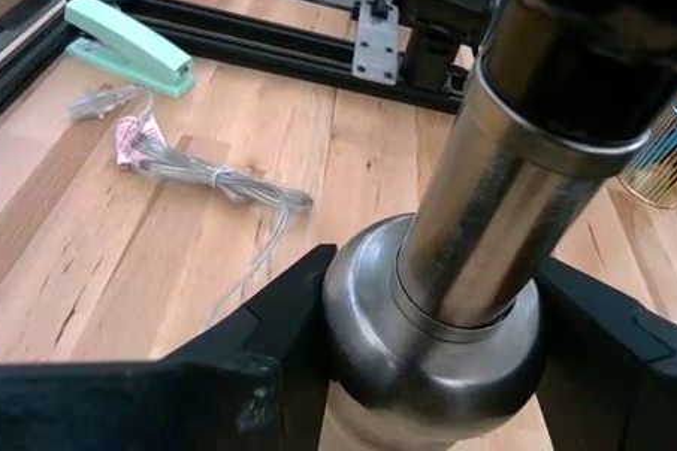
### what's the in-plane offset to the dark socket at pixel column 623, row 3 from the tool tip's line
Go 10 mm right and 56 mm up.

